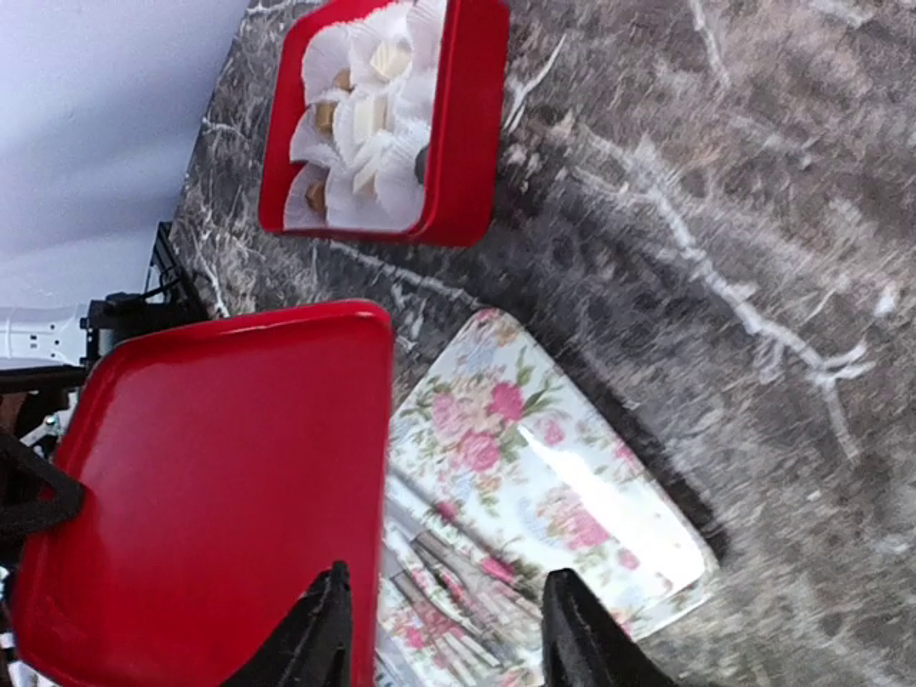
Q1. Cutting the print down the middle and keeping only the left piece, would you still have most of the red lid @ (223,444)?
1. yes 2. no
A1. 1. yes

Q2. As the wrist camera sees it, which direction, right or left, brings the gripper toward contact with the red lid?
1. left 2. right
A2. 1. left

